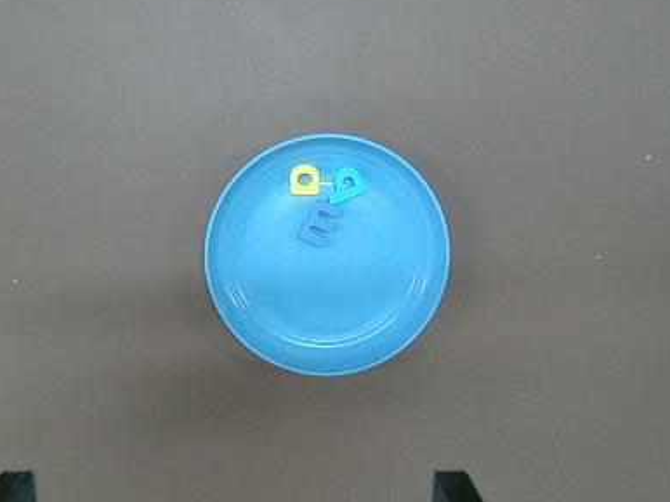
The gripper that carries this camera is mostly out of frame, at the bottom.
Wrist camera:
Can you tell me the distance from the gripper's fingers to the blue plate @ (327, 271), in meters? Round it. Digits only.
0.40

